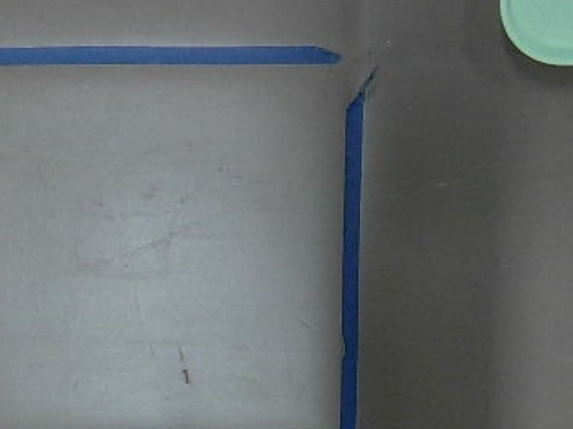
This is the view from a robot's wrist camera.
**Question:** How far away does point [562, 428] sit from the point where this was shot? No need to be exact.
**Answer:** Around 48 centimeters.

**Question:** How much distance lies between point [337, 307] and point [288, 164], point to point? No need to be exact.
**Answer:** Around 9 centimeters.

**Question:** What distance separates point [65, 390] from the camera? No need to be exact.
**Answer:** Around 48 centimeters.

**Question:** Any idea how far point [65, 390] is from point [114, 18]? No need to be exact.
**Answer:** Around 23 centimeters.

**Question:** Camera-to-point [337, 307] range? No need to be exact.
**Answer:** Around 47 centimeters.

